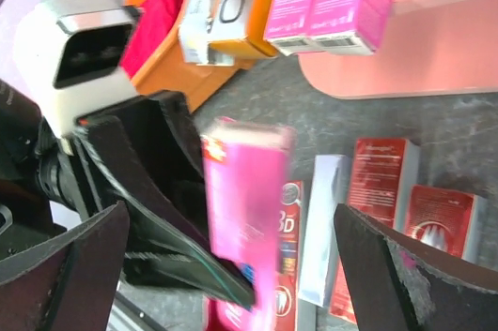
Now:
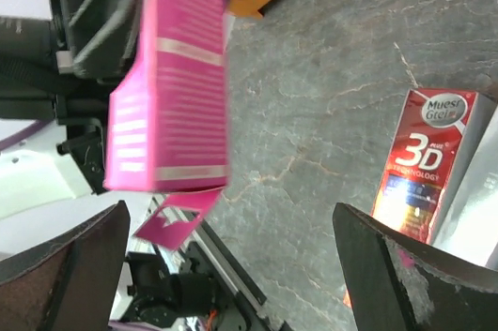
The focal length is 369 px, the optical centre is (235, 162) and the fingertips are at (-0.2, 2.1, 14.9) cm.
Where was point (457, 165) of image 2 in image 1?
[301, 226]
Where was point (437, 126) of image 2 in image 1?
[287, 203]
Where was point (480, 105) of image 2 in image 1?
[305, 188]
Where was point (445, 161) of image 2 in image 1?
[295, 225]
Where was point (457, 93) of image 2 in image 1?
[293, 182]
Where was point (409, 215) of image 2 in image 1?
[285, 263]
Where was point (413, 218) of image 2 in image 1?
[287, 264]
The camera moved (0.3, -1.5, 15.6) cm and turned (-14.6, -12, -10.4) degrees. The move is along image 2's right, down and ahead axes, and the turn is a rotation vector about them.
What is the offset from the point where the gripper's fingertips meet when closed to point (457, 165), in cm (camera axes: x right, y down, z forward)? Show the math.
Match in image 1: (301, 226)
Lens distortion: small
With the camera's turn undone = (301, 226) rotated by (14.6, 12, 10.4) degrees = (378, 151)
Shift in x = 378 - 457 = -79 px
Pixels from centre = 378 - 235 = 143 px
Depth = (focal length * move right - pixels from centre * move ahead) / shift = (369 * 0.3 - 143 * 15.6) / (-79) = (110.7 - 2230.8) / (-79) = -2120.1 / (-79) = 26.8 cm
Right of the camera ~ 16.3 cm
Down from the camera ~ 0.2 cm
Offset = (right, down, depth) - fingertips = (16.3, 0.2, 26.8) - (-0.2, 2.1, 14.9) = (16.5, -1.9, 11.9) cm
Would the fingertips close on that exact spot? no
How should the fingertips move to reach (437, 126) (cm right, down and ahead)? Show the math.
Match in image 1: (287, 203)
Lens distortion: small
With the camera's turn undone = (287, 203) rotated by (14.6, 12, 10.4) degrees = (369, 125)
Shift in x = 369 - 437 = -68 px
Pixels from centre = 369 - 235 = 134 px
Depth = (focal length * move right - pixels from centre * move ahead) / shift = (369 * 0.3 - 134 * 15.6) / (-68) = (110.7 - 2090.4) / (-68) = -1979.7 / (-68) = 29.1 cm
Right of the camera ~ 16.1 cm
Down from the camera ~ -2.9 cm
Offset = (right, down, depth) - fingertips = (16.1, -2.9, 29.1) - (-0.2, 2.1, 14.9) = (16.3, -5.0, 14.2) cm
Would the fingertips close on that exact spot? no
